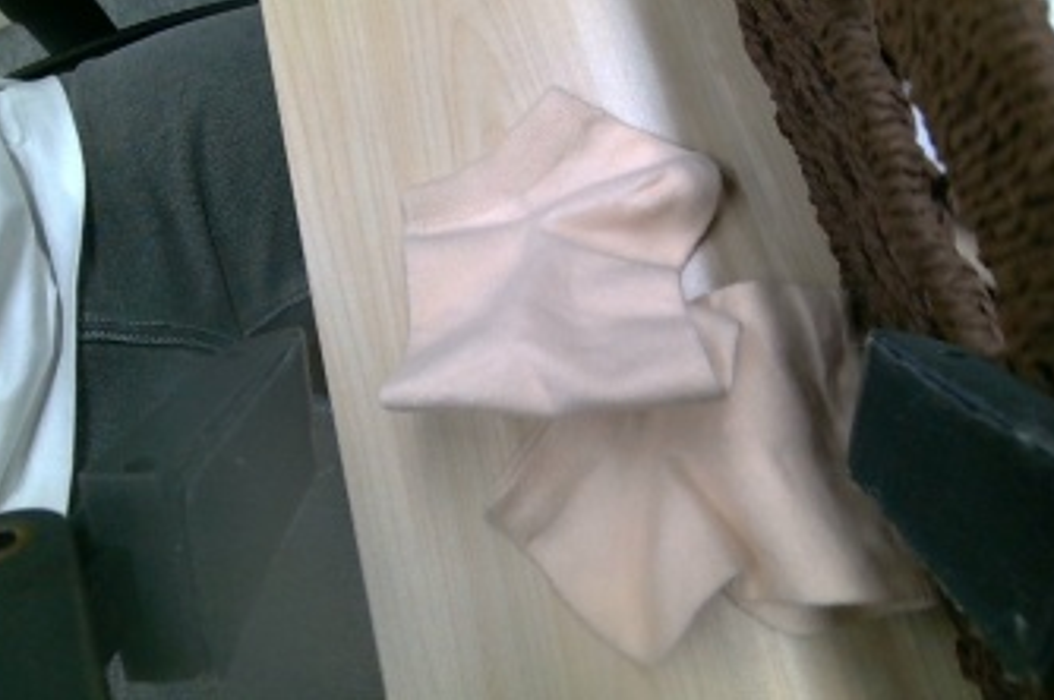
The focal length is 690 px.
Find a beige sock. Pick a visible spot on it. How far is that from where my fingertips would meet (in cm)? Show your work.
Where the fingertips would meet: pixel (573, 373), depth ≈ 11.2 cm
Beige sock: pixel (556, 234), depth ≈ 21.2 cm
Forward = object depth - fingertip depth = 21.2 - 11.2 = 10.0 cm
Right of the fingertips ≈ 0.3 cm
Down from the fingertips ≈ -3.6 cm
Total distance = √(forward² + right² + down²) = √(10.0² + 0.3² + (-3.6)²) = 10.6 cm
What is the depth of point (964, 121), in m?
0.10
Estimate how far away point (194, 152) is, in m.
0.33
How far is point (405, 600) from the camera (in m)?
0.20
